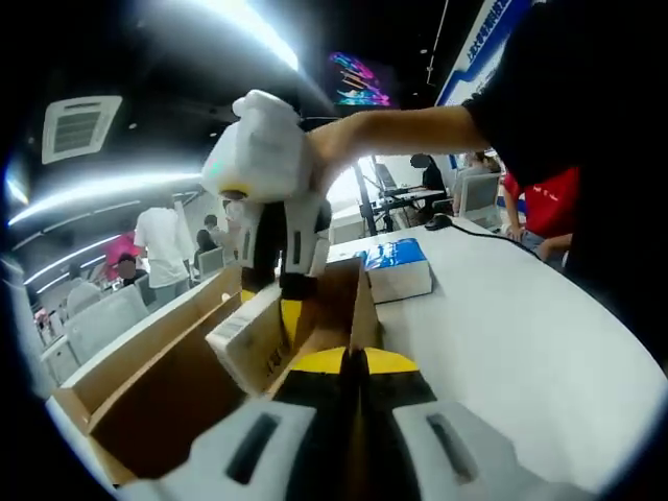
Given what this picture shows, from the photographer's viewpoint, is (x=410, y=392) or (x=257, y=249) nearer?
(x=410, y=392)

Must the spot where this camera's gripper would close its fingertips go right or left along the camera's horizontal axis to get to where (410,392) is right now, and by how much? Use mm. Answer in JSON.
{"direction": "right", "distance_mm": 27}

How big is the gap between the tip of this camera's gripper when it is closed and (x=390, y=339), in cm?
13.9

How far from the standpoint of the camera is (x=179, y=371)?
0.454 feet

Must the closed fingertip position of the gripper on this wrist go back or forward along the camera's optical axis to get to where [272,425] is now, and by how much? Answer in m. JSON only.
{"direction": "back", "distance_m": 0.073}

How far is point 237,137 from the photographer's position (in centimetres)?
12.8

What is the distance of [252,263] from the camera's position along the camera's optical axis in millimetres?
211

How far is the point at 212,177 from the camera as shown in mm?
138

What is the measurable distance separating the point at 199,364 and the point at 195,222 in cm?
622.7

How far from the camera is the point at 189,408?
0.118 metres

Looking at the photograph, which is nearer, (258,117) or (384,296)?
(258,117)

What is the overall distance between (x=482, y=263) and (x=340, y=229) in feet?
7.186

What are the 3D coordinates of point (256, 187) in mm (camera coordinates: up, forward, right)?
(48, 145, -66)

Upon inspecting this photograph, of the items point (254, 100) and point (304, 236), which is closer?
point (254, 100)

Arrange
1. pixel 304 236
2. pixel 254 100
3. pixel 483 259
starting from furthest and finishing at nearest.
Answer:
pixel 483 259
pixel 304 236
pixel 254 100

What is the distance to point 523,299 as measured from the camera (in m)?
0.216

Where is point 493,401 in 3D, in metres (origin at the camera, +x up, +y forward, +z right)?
(-0.114, 0.116, 0.113)

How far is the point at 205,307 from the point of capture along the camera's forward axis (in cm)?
34.0

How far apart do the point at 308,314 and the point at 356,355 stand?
0.087 metres

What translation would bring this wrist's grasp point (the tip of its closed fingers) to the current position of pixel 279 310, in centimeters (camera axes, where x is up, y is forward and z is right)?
(0.0, 6.4, -5.9)

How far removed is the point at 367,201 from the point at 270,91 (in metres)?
3.211

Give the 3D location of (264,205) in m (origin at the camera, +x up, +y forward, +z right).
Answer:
(0.048, 0.206, -0.083)

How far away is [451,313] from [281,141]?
263 mm

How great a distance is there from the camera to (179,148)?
2744 mm

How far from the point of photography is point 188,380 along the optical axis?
14.2 cm

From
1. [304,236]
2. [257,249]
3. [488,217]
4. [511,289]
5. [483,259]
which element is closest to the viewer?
[304,236]

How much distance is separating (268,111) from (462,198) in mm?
1653
